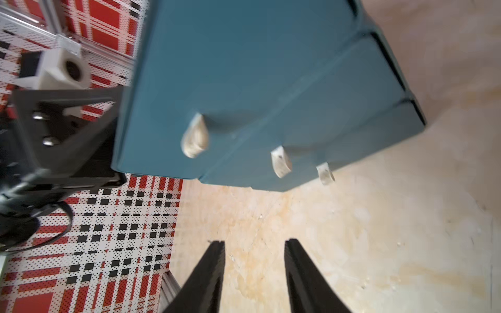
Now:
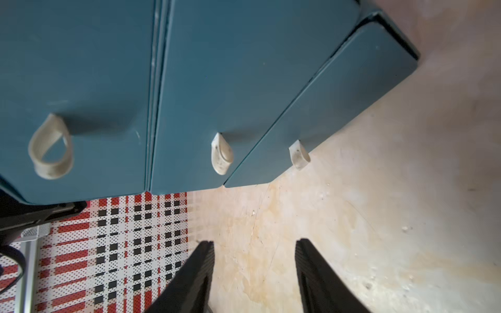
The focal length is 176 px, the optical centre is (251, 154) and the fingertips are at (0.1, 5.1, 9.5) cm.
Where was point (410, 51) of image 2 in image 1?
[418, 113]
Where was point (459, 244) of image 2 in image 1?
[437, 258]
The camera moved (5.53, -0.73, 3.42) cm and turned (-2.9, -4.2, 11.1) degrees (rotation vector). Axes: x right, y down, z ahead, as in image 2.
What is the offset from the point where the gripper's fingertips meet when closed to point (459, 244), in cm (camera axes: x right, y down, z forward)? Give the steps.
Match in image 1: (437, 258)
Lens distortion: small, but non-square pixels can throw off triangulation
Depth: about 10.1 cm
Right of the camera: about 12.0 cm
Down from the camera: about 4.8 cm
Offset = (right, down, depth) - fingertips = (12.0, 4.8, 10.1) - (0.1, 5.1, 9.5) = (11.9, -0.3, 0.6) cm
Between the fingers? no
